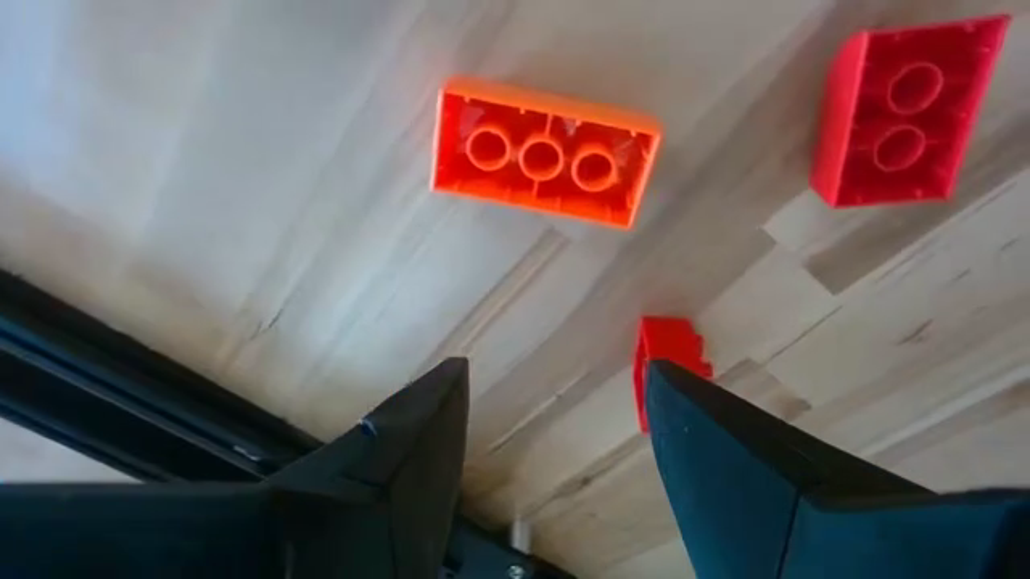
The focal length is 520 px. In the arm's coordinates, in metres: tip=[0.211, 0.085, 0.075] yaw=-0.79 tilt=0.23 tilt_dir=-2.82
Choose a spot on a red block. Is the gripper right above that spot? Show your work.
Red block: at (906, 110)
Spot straight below the gripper: (574, 212)
Gap right in the image ≈ 0.087 m
Gap up in the image ≈ 0.042 m
Image right, in the arm's axes = (cos(yaw), sin(yaw)) = (cos(-0.79), sin(-0.79)) = (0.704, -0.710)
Image up, in the arm's axes = (-sin(yaw), cos(yaw)) = (0.710, 0.704)
Move = gap right × image right + gap up × image up = 0.087 × (0.704, -0.710) + 0.042 × (0.710, 0.704) = (0.091, -0.032) m
Target = tip + move = (0.211, 0.085) + (0.091, -0.032) = (0.302, 0.053) m
Length of the move = √(0.091² + (-0.032)²) = 0.096 m
Lined up (within 0.02 m)? 0.096 ≥ 0.02, so no
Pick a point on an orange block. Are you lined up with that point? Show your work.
Orange block: at (544, 153)
Spot straight below the gripper: (574, 212)
Gap right in the image ≈ -0.011 m
Gap up in the image ≈ 0.026 m
Image right, in the arm's axes = (cos(yaw), sin(yaw)) = (cos(-0.79), sin(-0.79)) = (0.704, -0.710)
Image up, in the arm's axes = (-sin(yaw), cos(yaw)) = (0.710, 0.704)
Move = gap right × image right + gap up × image up = -0.011 × (0.704, -0.710) + 0.026 × (0.710, 0.704) = (0.011, 0.026) m
Target = tip + move = (0.211, 0.085) + (0.011, 0.026) = (0.222, 0.111) m
Length of the move = √(0.011² + 0.026²) = 0.028 m
Lined up (within 0.02 m)? 0.028 ≥ 0.02, so no
